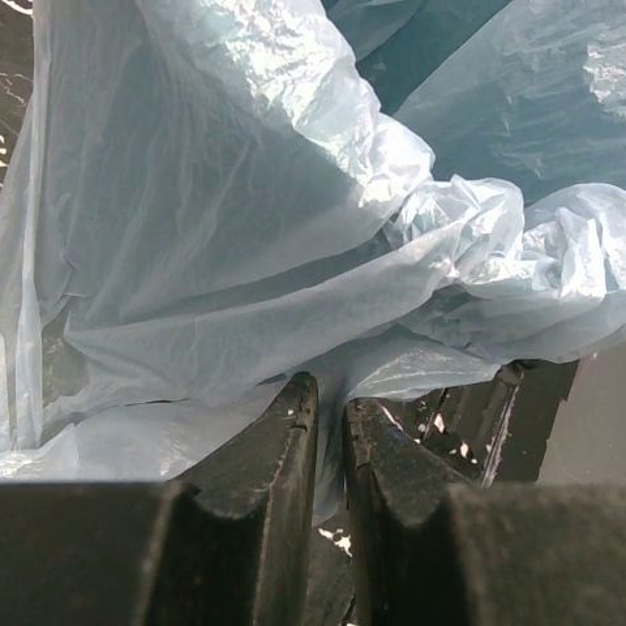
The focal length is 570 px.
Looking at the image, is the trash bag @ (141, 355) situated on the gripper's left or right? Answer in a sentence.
In this image, the trash bag sits on the gripper's left.

